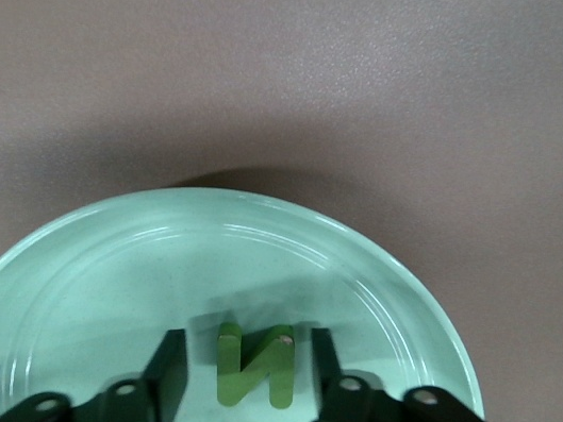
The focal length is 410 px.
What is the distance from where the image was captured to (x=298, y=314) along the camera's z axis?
15.9 cm

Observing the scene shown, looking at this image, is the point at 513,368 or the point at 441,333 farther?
the point at 513,368

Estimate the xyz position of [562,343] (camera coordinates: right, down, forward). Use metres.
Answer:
(0.111, 0.053, 0.165)

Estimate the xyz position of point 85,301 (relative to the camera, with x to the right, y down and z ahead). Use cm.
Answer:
(-7.6, 3.5, 15.8)

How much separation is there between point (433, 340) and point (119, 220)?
0.115m

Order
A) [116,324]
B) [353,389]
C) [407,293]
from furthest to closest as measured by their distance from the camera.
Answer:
[116,324]
[407,293]
[353,389]

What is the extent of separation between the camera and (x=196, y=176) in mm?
151

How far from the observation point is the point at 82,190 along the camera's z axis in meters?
0.152

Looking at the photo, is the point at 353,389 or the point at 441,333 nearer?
the point at 353,389

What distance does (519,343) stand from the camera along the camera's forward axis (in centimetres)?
16.5

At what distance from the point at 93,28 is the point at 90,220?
67 mm

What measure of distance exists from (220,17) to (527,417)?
19.8cm

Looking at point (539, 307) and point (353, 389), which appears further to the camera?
point (539, 307)

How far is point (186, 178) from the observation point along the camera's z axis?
151 mm

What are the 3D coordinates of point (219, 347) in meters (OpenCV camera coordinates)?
(-0.023, 0.051, 0.154)

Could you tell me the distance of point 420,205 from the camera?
0.152m

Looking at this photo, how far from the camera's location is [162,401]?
125mm

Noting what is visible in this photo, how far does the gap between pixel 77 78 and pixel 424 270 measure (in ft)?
0.477

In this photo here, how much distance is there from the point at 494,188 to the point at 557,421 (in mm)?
105

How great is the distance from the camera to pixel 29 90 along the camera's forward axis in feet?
0.472

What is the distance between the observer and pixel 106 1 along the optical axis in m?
0.137

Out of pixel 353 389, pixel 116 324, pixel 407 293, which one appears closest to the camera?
pixel 353 389

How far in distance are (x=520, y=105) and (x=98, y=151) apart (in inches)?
5.97
